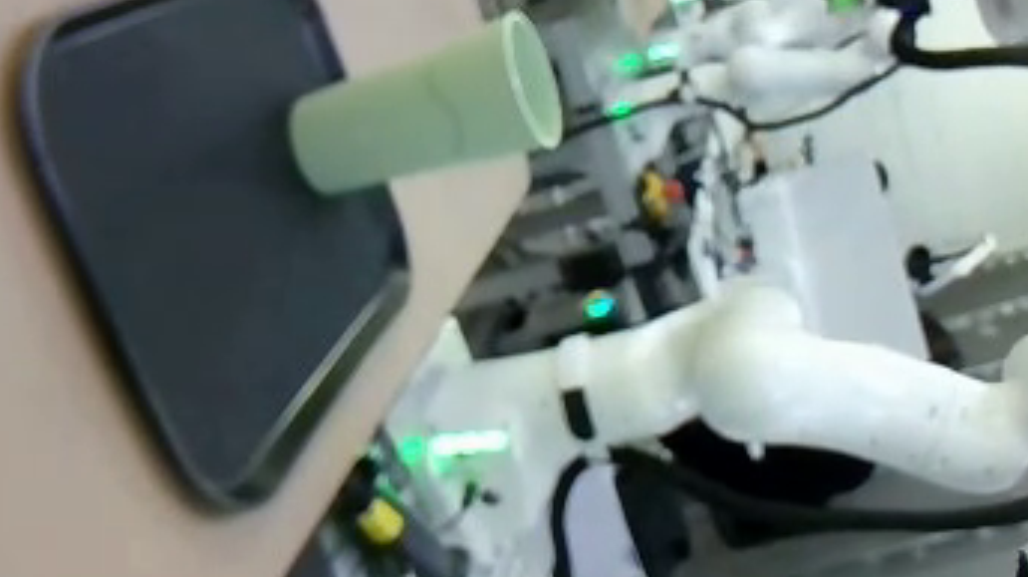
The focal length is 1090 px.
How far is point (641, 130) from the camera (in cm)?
254.4
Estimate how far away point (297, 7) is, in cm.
72.8
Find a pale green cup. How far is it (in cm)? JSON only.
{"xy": [473, 100], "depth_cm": 64.5}
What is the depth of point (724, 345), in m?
1.011
